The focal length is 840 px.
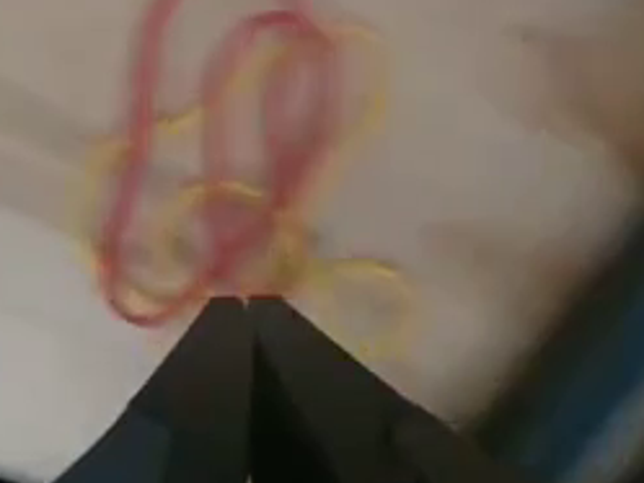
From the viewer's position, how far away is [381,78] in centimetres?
18.4

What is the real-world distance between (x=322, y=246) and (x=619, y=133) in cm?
7.3

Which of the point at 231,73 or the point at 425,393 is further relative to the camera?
the point at 425,393

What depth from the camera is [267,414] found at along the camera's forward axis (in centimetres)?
8.8

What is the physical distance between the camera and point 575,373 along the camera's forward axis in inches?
8.67

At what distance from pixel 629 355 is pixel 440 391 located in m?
0.045

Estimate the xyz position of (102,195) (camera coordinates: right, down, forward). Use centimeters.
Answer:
(-4.8, -1.0, 17.9)

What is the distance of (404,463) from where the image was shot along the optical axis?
65 millimetres

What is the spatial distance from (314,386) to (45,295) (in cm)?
12.4

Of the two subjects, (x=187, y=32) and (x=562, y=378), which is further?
(x=562, y=378)

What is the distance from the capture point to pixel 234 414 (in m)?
0.069

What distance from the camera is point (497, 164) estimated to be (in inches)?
7.98

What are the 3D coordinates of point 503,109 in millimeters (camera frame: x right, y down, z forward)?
(39, -30, 196)

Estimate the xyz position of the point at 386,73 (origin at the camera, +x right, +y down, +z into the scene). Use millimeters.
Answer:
(13, -36, 184)

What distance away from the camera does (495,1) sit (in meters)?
0.183

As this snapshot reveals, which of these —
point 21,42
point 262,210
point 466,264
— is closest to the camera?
point 21,42

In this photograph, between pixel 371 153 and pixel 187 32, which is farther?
pixel 371 153

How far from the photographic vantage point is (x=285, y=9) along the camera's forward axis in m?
0.171

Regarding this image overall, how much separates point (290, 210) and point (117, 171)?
0.133 ft

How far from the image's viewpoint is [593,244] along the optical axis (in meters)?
0.221

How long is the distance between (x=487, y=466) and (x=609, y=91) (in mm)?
153

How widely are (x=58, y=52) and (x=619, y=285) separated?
142mm

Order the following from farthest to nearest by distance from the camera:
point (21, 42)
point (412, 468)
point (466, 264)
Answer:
1. point (466, 264)
2. point (21, 42)
3. point (412, 468)
